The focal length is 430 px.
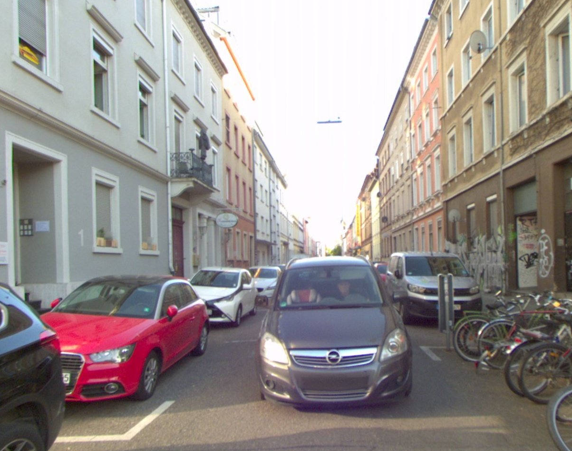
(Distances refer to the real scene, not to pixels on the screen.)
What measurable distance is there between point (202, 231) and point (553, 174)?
43.3 ft

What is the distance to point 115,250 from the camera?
12.0m

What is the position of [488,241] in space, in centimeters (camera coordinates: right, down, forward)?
(788, 65, 1639)

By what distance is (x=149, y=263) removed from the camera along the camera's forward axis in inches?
559

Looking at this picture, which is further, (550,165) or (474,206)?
(474,206)

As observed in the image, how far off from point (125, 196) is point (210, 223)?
29.3ft

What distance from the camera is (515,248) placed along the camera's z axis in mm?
14289

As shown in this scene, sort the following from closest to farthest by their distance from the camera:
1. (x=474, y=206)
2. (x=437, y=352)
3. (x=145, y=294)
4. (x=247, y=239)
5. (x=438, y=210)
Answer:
(x=145, y=294) < (x=437, y=352) < (x=474, y=206) < (x=438, y=210) < (x=247, y=239)

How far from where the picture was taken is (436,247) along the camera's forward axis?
24.6m

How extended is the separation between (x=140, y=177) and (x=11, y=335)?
452 inches

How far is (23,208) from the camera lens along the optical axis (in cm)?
990

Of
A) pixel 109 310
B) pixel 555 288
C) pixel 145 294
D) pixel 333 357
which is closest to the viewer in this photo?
pixel 333 357

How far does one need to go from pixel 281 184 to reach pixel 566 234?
1619 inches

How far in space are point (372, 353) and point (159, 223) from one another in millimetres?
12179

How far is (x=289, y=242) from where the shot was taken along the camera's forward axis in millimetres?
56326

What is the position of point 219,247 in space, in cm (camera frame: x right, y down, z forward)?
(-343, 124, 2300)

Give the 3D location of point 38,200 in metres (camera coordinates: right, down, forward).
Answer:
(-5.41, -0.50, 9.89)

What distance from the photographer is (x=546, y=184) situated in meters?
11.8

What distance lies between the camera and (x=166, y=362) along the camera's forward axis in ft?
18.7

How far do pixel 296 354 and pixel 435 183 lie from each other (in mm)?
22552

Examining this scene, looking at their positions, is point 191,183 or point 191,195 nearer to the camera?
point 191,183

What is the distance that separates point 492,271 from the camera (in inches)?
623

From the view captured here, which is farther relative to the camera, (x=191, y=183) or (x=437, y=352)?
(x=191, y=183)
